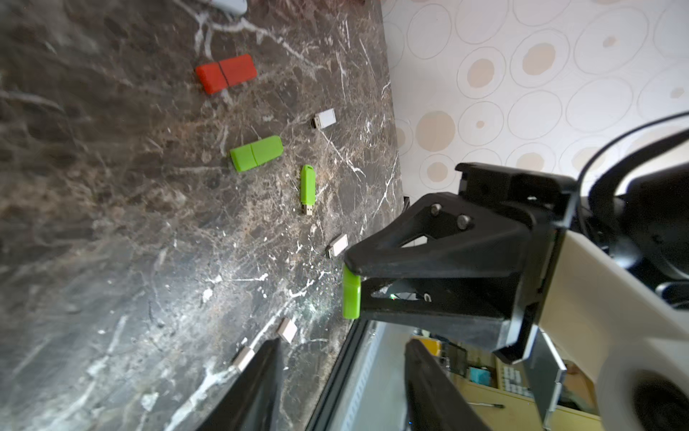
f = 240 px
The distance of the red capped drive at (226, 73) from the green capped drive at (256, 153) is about 2.4 in.
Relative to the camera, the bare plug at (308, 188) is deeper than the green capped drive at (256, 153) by 2.7 in.
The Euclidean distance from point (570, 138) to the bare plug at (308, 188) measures 26.2 in.
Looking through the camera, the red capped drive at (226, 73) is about 7.4 in away.
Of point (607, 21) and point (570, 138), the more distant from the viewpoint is point (570, 138).
